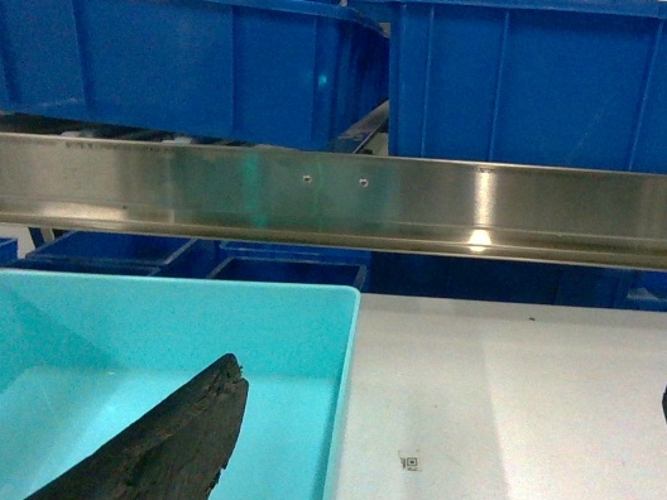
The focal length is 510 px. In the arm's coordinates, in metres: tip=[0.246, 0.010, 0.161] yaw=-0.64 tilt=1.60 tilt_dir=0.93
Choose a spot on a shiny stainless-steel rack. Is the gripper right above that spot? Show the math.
Shiny stainless-steel rack: at (594, 212)
Going straight down, the gripper lands: below the image
Gap right in the image ≈ 0.176 m
Gap up in the image ≈ 0.387 m
Image right, in the arm's axes = (cos(yaw), sin(yaw)) = (cos(-0.64), sin(-0.64)) = (0.802, -0.597)
Image up, in the arm's axes = (-sin(yaw), cos(yaw)) = (0.597, 0.802)
Move = gap right × image right + gap up × image up = 0.176 × (0.802, -0.597) + 0.387 × (0.597, 0.802) = (0.372, 0.205) m
Goal = tip + move = (0.246, 0.010) + (0.372, 0.205) = (0.618, 0.215) m
Distance to move = √(0.372² + 0.205²) = 0.425 m
Lined up (within 0.02 m)? 0.425 ≥ 0.02, so no
